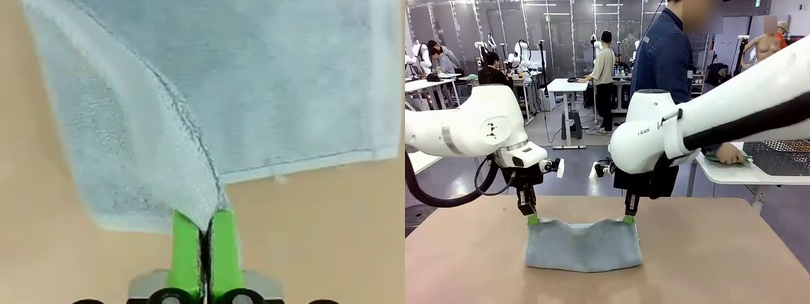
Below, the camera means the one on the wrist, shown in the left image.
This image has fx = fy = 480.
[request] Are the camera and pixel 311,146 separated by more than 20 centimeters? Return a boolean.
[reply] true
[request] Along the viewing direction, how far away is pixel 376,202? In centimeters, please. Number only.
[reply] 30.1
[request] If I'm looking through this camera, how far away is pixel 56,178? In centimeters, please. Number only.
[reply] 28.0
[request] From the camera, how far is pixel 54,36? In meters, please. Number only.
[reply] 0.249
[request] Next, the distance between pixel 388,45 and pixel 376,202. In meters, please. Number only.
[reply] 0.102
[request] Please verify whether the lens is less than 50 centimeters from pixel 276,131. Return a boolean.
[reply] true
